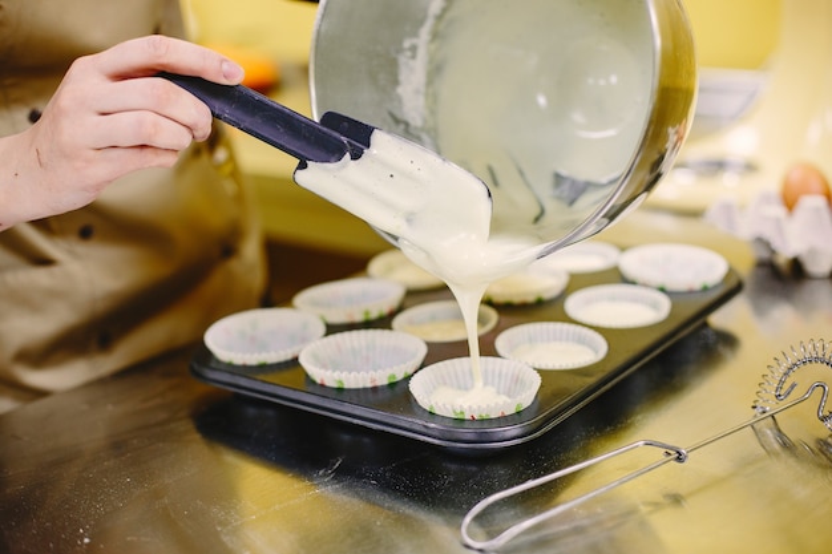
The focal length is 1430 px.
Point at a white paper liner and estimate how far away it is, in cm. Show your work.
Pixel: (463, 381)
Opposite edges: (411, 388), (538, 385)
Apparent size = √((538 − 411)² + (388 − 385)²) = 127 px
Real size ≈ 7.6 cm
Depth = focal length × real size / apparent size = 1430 × 7.6 / 127 = 85.6 cm
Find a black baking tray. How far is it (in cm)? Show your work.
Pixel: (477, 432)
Opposite edges: (202, 380), (740, 288)
Apparent size = √((740 − 202)² + (380 − 288)²) = 546 px
Real size ≈ 32.2 cm
Depth = focal length × real size / apparent size = 1430 × 32.2 / 546 = 84.3 cm
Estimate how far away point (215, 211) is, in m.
1.046
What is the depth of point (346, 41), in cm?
86.2
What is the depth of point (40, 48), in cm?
91.9
